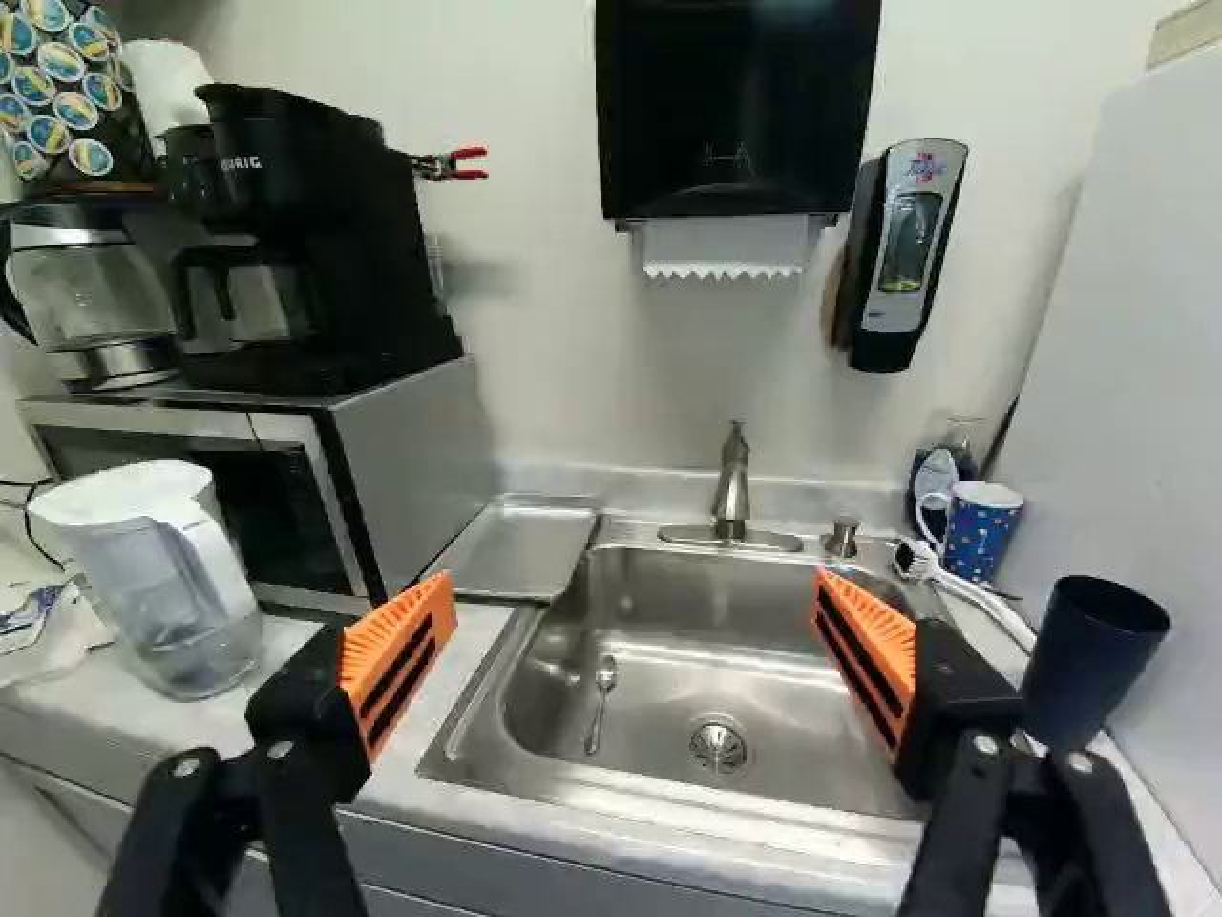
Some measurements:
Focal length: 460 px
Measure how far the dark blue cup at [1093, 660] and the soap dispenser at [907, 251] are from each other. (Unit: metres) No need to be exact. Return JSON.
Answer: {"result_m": 0.52}
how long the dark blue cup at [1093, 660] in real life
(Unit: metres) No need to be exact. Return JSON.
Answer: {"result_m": 0.18}
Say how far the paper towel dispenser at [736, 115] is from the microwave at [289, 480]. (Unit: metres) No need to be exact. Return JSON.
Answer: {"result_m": 0.66}
